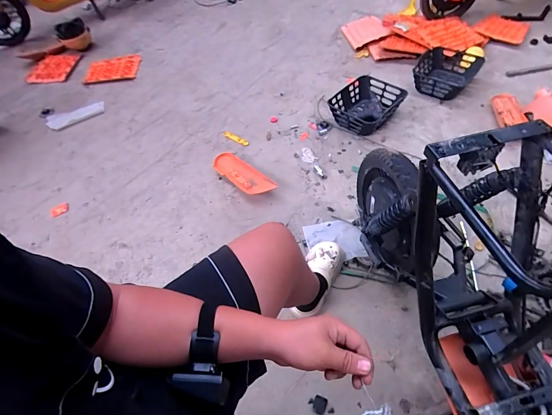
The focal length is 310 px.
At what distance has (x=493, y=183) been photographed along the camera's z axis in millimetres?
658

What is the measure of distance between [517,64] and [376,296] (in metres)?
1.852

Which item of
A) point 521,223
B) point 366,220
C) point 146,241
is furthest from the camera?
point 146,241

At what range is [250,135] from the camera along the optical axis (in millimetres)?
1576

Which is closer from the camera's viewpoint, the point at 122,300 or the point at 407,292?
the point at 122,300

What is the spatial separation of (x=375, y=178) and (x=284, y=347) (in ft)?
2.310

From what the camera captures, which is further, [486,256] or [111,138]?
[111,138]

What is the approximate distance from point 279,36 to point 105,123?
4.647ft

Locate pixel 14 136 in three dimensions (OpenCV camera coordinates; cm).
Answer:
(-140.1, -38.2, 167.3)

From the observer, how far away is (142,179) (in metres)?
1.438

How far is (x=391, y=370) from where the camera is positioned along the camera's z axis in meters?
0.916

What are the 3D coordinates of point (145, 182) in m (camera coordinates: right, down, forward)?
(-0.598, -0.116, 1.431)

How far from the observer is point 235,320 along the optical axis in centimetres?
41.6

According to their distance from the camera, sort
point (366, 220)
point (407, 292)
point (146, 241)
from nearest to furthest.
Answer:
1. point (366, 220)
2. point (407, 292)
3. point (146, 241)

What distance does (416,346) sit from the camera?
96.0cm

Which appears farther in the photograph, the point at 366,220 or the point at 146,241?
the point at 146,241

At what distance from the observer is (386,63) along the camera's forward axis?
6.626 feet

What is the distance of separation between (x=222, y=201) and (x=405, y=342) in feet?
2.811

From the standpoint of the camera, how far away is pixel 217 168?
142.7 centimetres

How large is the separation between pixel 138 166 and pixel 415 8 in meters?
2.299

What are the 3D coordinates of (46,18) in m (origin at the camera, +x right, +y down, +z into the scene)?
(-1.497, -1.232, 2.043)

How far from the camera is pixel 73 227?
1327 millimetres

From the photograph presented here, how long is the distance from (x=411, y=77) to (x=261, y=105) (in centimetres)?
87.1
